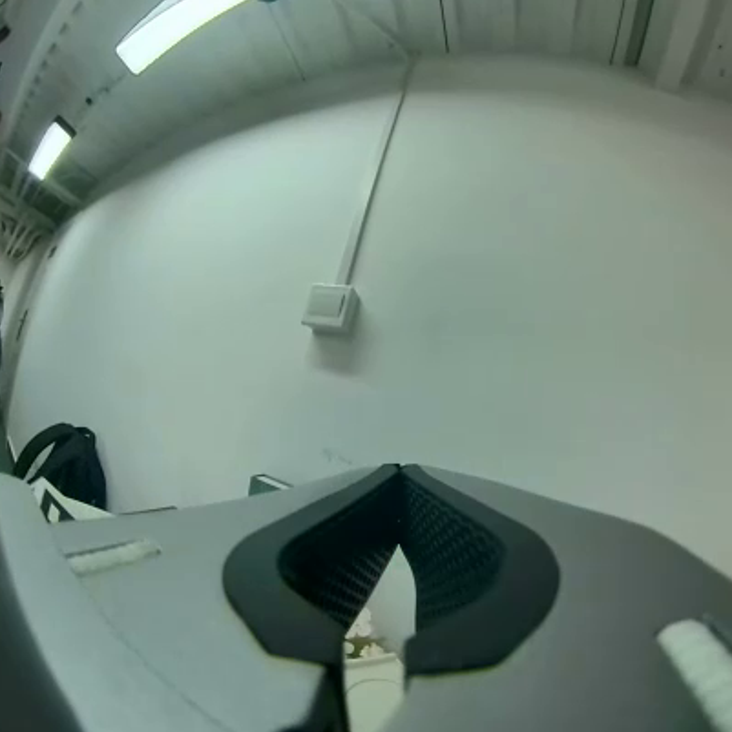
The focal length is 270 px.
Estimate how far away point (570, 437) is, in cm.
38.5
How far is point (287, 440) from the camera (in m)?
0.473
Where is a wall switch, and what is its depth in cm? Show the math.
Location: (331, 305)
Edges: (324, 333), (337, 286)
Apparent span = √((337 - 324)² + (333 - 286)²) = 49 px
Actual span ≈ 9.1 cm
Depth = focal length × actual span / apparent span = 270 × 9.1 / 49 = 50.1 cm
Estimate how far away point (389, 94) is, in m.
0.790
